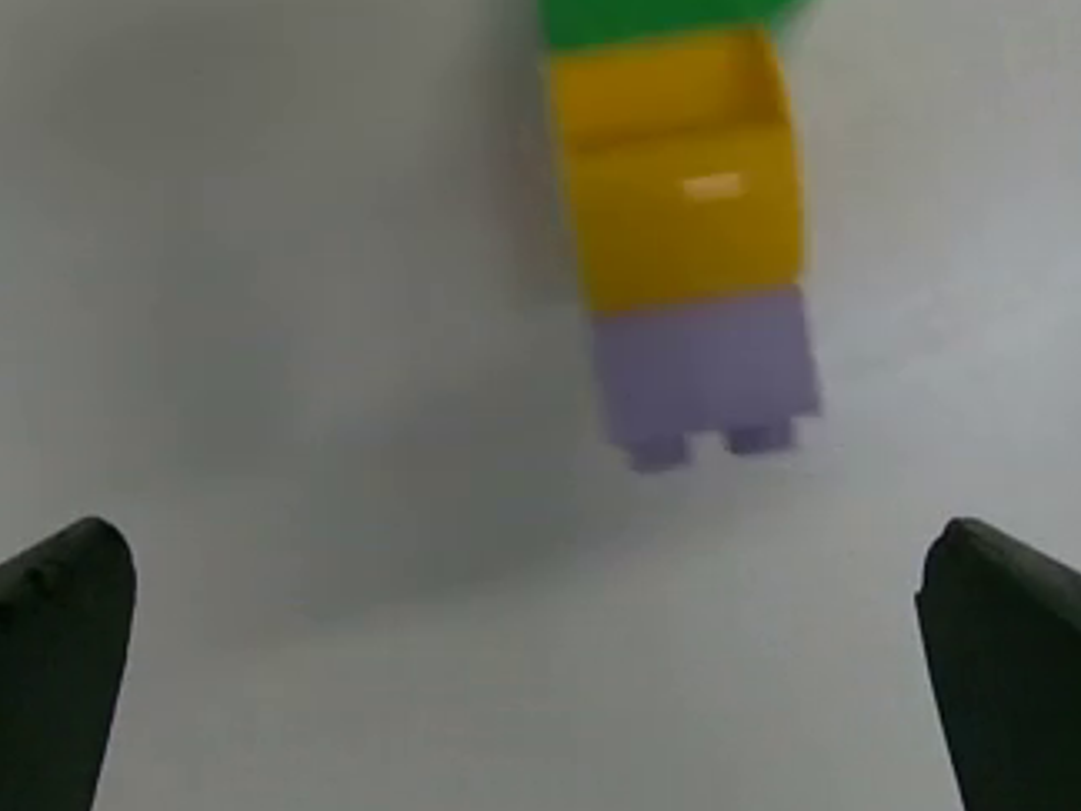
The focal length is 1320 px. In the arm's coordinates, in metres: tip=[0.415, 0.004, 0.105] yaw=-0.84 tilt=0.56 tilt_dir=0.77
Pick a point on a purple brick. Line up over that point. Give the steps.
Purple brick: pixel (712, 362)
Spot straight below the gripper: (542, 313)
Gap right in the image ≈ 0.026 m
Gap up in the image ≈ 0.008 m (measured parallel to the ground, though from here the point appears below the landing spot)
Image right, in the arm's axes = (cos(yaw), sin(yaw)) = (cos(-0.84), sin(-0.84)) = (0.667, -0.745)
Image up, in the arm's axes = (-sin(yaw), cos(yaw)) = (0.745, 0.667)
Move = gap right × image right + gap up × image up = 0.026 × (0.667, -0.745) + 0.008 × (0.745, 0.667) = (0.023, -0.014) m
New position = tip + move = (0.415, 0.004) + (0.023, -0.014) = (0.438, -0.010) m
Length of the move = √(0.023² + (-0.014)²) = 0.027 m
Lined up already (within 0.02 m)? 0.027 ≥ 0.02, so no
